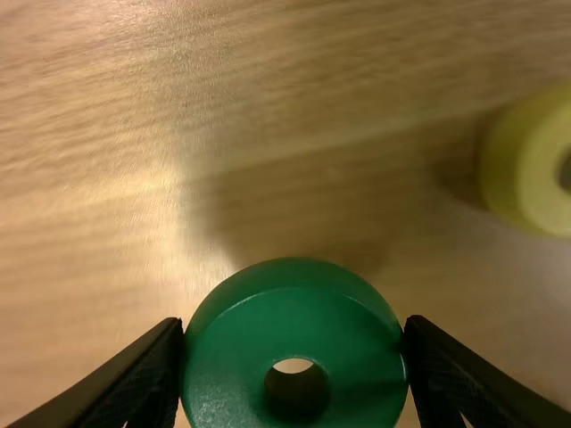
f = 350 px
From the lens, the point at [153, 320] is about 13 centimetres away.
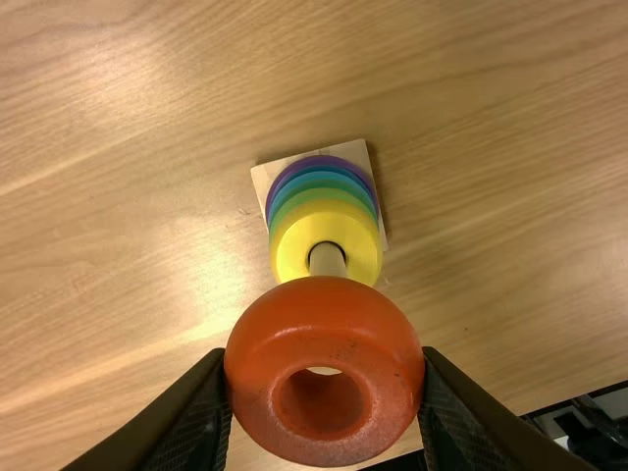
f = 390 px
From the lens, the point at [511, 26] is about 27 centimetres away.
